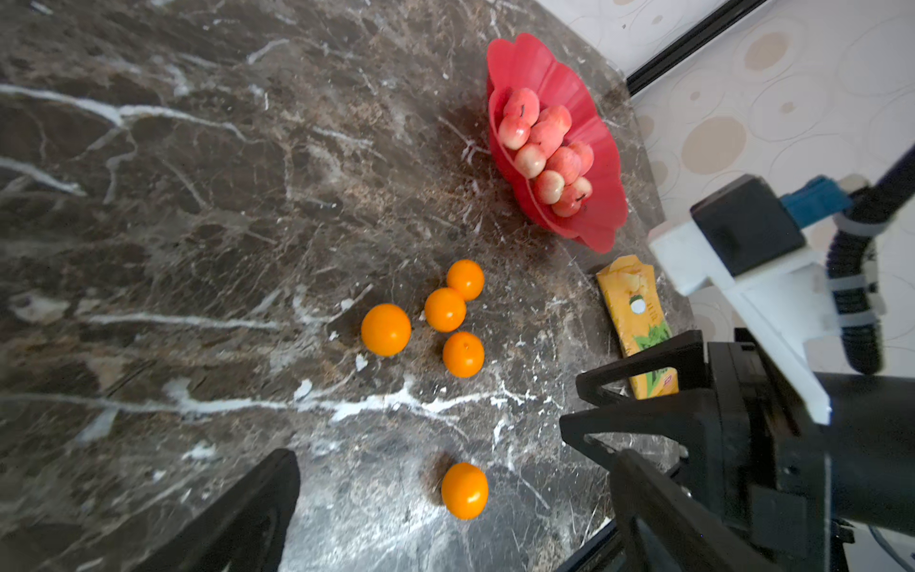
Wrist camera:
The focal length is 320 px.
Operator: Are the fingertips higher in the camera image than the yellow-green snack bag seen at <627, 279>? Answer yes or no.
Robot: No
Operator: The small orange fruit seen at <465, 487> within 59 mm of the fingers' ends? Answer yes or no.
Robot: No
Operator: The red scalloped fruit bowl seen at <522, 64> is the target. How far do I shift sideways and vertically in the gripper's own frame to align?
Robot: Right by 84 mm and up by 136 mm
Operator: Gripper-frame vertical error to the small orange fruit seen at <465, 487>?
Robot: Down by 126 mm
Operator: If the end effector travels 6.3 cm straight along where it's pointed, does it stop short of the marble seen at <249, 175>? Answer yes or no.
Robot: Yes
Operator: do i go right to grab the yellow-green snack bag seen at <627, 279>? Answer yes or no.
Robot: Yes
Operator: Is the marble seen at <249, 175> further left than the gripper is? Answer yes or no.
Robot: Yes
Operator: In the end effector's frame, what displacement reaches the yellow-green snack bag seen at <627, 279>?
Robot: Right by 243 mm, down by 106 mm and forward by 340 mm
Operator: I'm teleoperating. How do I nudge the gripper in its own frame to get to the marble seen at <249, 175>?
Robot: Left by 133 mm, up by 54 mm and forward by 155 mm
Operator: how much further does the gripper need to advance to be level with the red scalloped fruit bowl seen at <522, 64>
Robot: 392 mm
